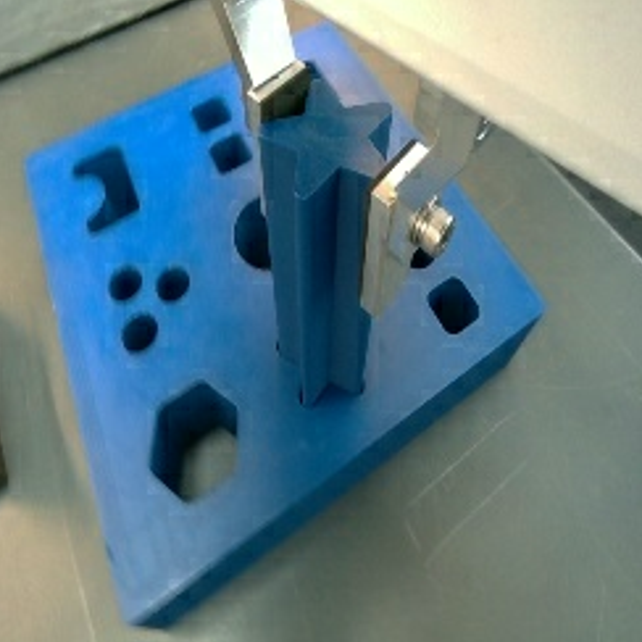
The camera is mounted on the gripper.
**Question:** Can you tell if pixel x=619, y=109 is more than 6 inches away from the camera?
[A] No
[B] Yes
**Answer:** A

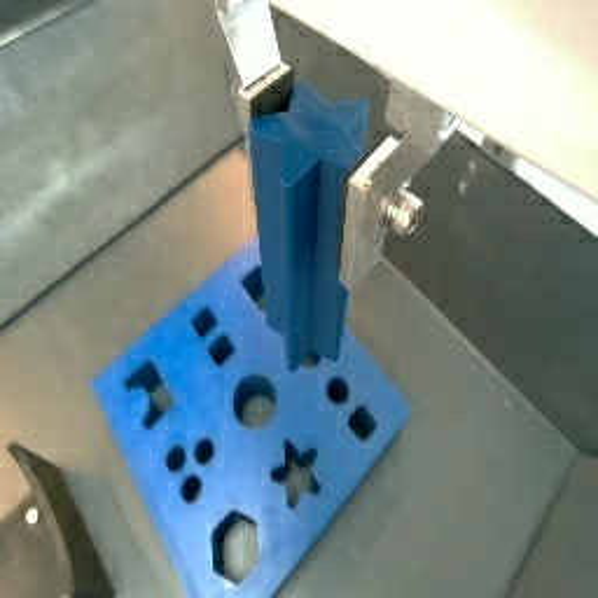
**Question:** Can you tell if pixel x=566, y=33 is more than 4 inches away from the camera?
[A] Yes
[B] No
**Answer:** B

